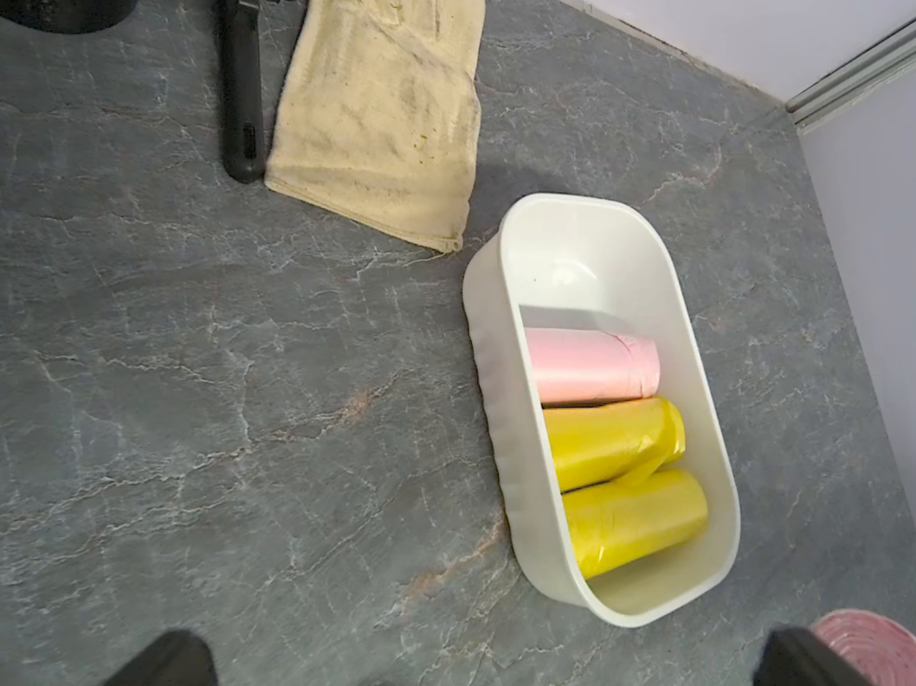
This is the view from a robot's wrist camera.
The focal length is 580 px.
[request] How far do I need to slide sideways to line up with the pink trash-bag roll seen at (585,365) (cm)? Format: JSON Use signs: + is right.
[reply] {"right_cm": 7.3}
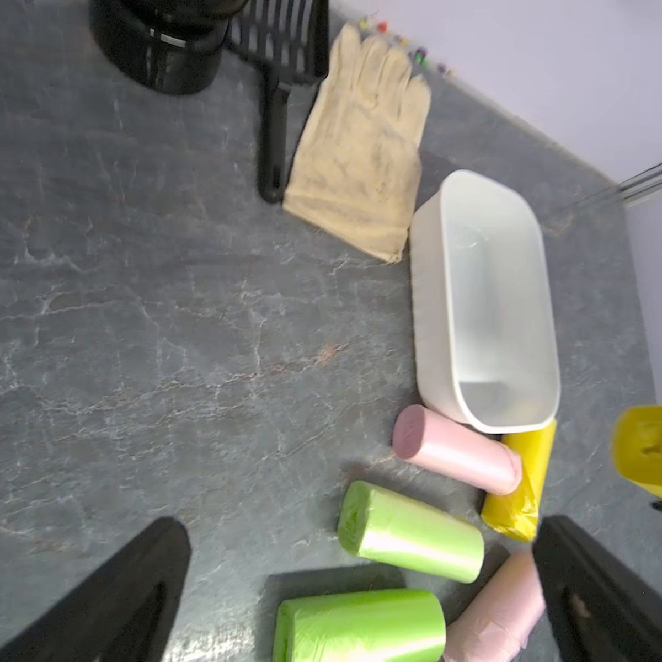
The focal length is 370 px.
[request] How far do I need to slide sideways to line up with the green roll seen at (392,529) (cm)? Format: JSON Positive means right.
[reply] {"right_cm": 3.0}
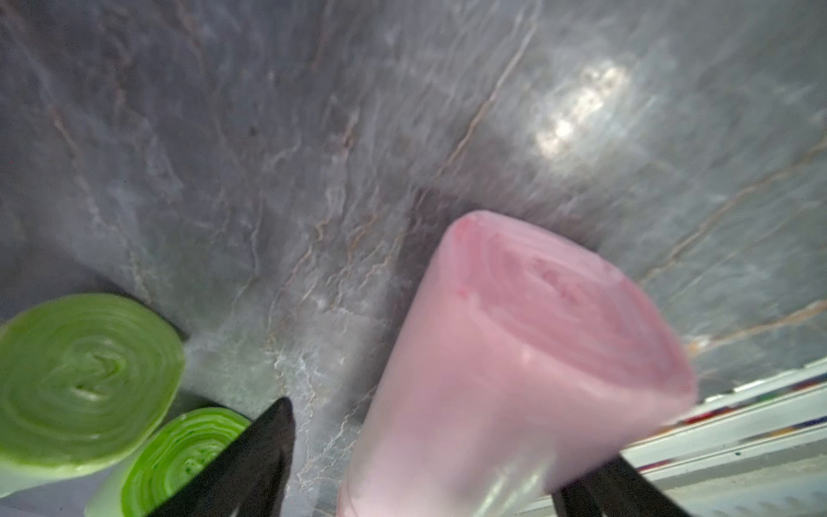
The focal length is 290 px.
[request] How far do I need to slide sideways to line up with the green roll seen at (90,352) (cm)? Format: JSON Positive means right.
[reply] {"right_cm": -9.9}
